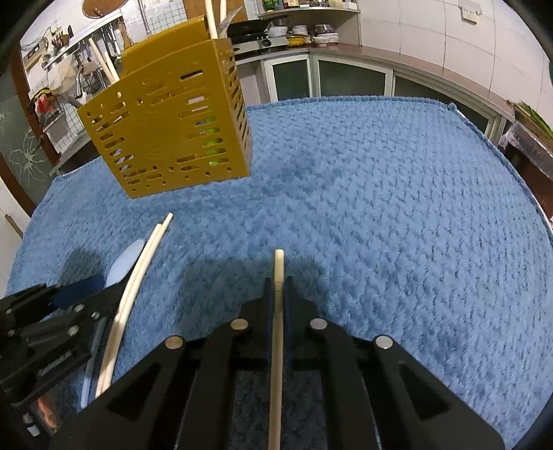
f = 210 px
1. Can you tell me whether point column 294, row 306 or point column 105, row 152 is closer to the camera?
point column 294, row 306
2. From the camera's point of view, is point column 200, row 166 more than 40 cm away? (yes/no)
no
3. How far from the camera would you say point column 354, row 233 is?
about 14.5 cm
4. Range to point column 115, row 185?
about 23.8 cm
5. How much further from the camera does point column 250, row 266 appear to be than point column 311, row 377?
about 4.7 cm
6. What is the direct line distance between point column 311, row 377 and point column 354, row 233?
about 10.0 cm
